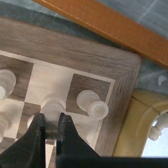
Q: Check if the surface at x=127, y=71 is closer to camera than the surface at x=167, y=80. Answer yes or no.
A: yes
Q: Check if the surface at x=94, y=110 is closer to camera than the surface at x=54, y=137. Answer yes or no.
A: no
Q: Check if the surface at x=133, y=3 is closer to camera than the surface at x=49, y=49. Answer yes or no.
A: no
